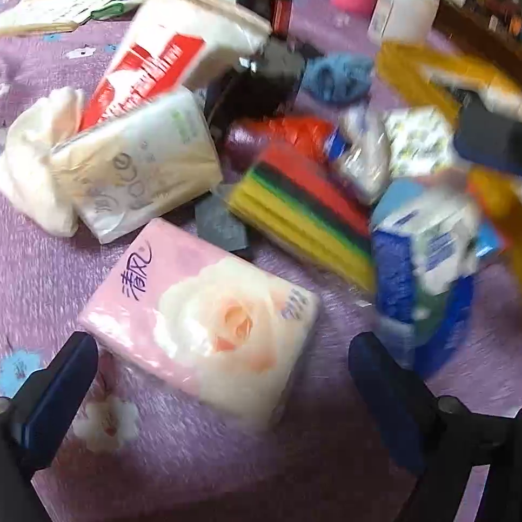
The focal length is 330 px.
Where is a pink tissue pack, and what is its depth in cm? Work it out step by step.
Pixel: (223, 330)
Opposite edges: (112, 269), (294, 367)
Apparent size = √((294 − 112)² + (367 − 269)²) = 207 px
Physical size ≈ 7.3 cm
Depth = focal length × physical size ÷ apparent size = 330 × 7.3 ÷ 207 = 11.6 cm
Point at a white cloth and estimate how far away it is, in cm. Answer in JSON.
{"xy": [19, 171], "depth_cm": 12.6}
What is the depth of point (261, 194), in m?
0.130
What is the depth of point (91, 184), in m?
0.124
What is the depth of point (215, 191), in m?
0.153
